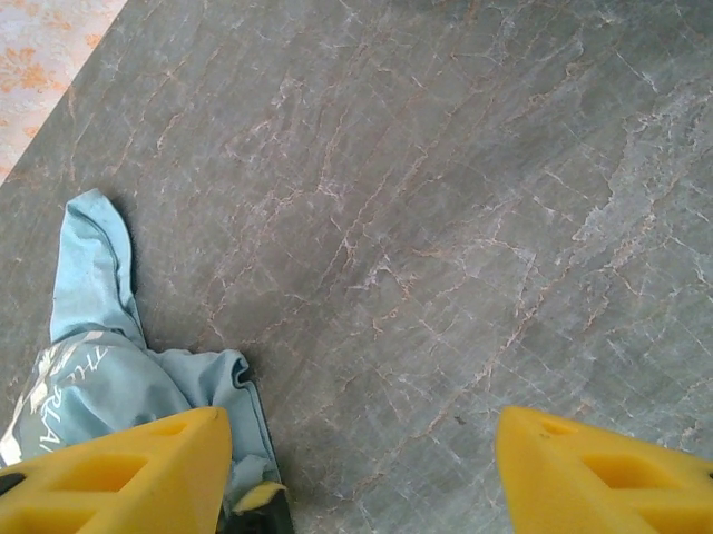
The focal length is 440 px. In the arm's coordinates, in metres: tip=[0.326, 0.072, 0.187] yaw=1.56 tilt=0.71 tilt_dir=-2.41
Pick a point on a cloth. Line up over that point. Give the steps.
Cloth: at (97, 384)
Going straight down, the gripper lands at: (516, 338)
Gap right in the picture: about -0.293 m
Gap up in the picture: about -0.046 m
Picture right, in the arm's axes = (cos(yaw), sin(yaw)) = (cos(1.56), sin(1.56)) = (0.011, 1.000)
Picture up, in the arm's axes = (-sin(yaw), cos(yaw)) = (-1.000, 0.011)
Move = gap right * picture right + gap up * picture up = -0.293 * (0.011, 1.000) + (-0.046) * (-1.000, 0.011) = (0.043, -0.294) m
Target = tip + move = (0.326, 0.072) + (0.043, -0.294) = (0.369, -0.222) m
Distance to move = sqrt(0.043^2 + (-0.294)^2) = 0.297 m
Lined up already (within 0.02 m)? 0.297 >= 0.02, so no
